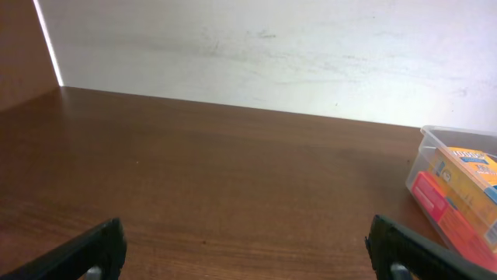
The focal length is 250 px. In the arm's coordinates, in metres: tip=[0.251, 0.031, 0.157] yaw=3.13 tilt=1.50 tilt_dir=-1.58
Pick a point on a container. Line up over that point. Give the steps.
Container: pixel (451, 183)
Spot straight below the gripper: below the picture
Offset right in the picture: about 0.270 m
Offset up in the picture: about 0.189 m
Picture right, in the arm's axes = (cos(yaw), sin(yaw)) = (cos(3.13), sin(3.13)) = (-1.000, 0.012)
Picture up, in the arm's axes = (-sin(yaw), cos(yaw)) = (-0.012, -1.000)
Move = offset right * picture right + offset up * picture up = 0.270 * (-1.000, 0.012) + 0.189 * (-0.012, -1.000) = (-0.272, -0.186) m
Target = tip + move = (0.251, 0.031) + (-0.272, -0.186) = (-0.021, -0.155) m
Distance to move = sqrt((-0.272)^2 + (-0.186)^2) = 0.330 m
Lined up before moving (within 0.02 m)? 0.330 >= 0.02, so no
